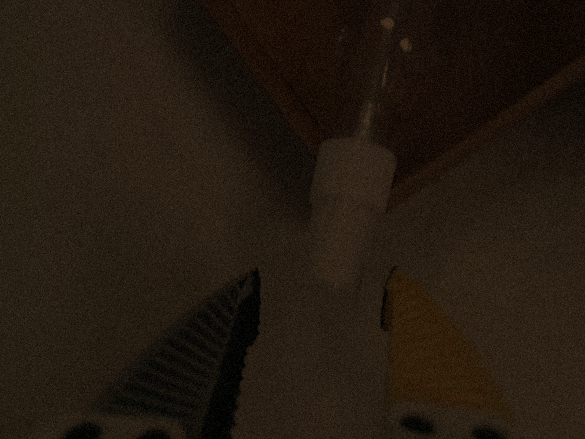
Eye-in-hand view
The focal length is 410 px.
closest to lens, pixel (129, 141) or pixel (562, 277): Pixel (562, 277)
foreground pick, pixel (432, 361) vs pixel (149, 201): Pixel (432, 361)
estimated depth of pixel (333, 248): 11.9 cm
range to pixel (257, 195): 18.1 cm
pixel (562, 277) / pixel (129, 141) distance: 19.0 cm
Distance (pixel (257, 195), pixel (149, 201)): 5.2 cm
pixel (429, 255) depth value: 16.8 cm
